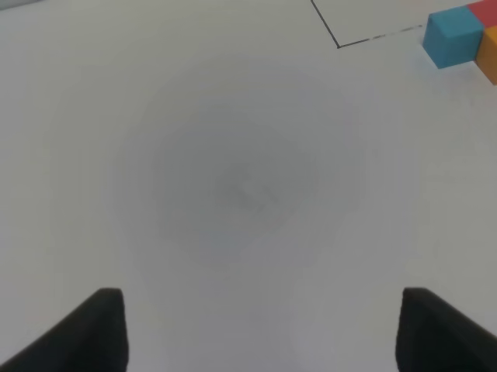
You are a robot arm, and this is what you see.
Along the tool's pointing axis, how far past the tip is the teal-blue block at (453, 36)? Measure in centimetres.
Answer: 33.7 cm
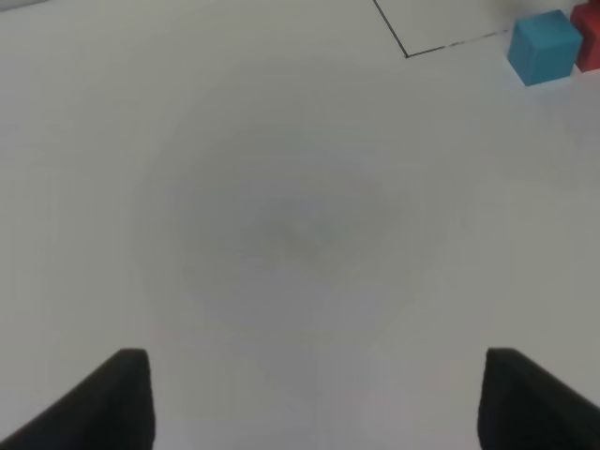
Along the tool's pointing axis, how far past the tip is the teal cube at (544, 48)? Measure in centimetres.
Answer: 33.8 cm
